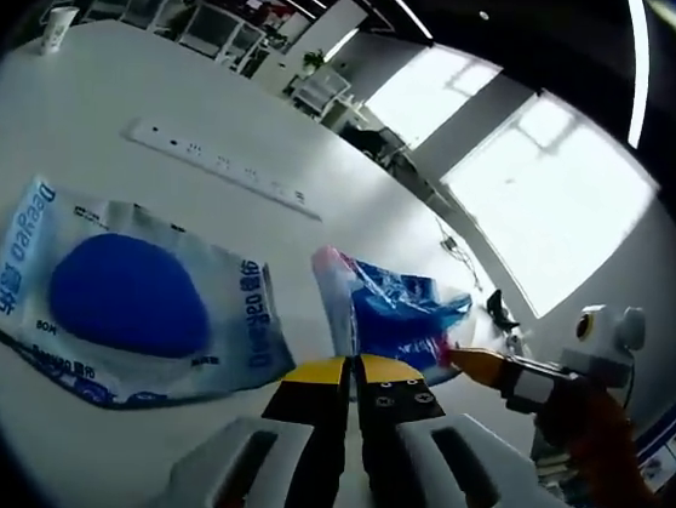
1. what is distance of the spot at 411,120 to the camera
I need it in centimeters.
308.0 centimeters
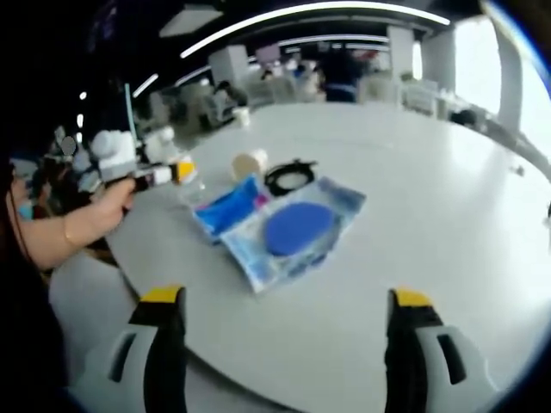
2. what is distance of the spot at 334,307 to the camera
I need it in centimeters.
18.2 centimeters
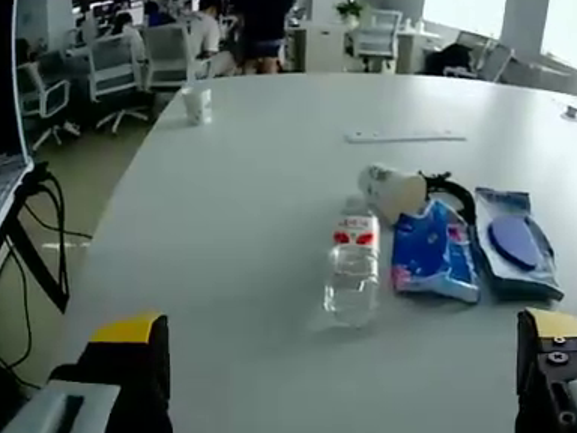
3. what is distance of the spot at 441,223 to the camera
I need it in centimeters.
35.9 centimeters
